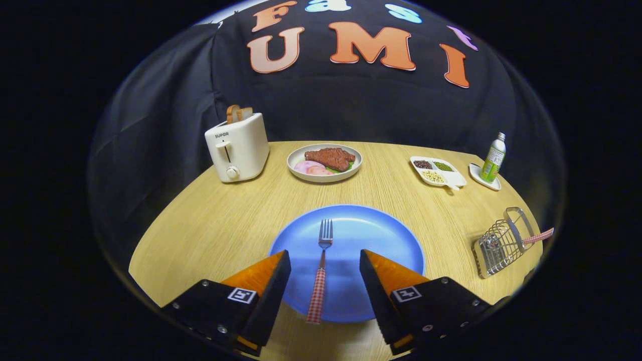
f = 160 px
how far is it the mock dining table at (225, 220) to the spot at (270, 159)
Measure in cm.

approx. 29.6 cm

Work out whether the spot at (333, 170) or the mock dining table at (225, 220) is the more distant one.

the spot at (333, 170)

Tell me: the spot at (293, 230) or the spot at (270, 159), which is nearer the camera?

the spot at (293, 230)

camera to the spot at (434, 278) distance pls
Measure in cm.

approx. 15.9 cm

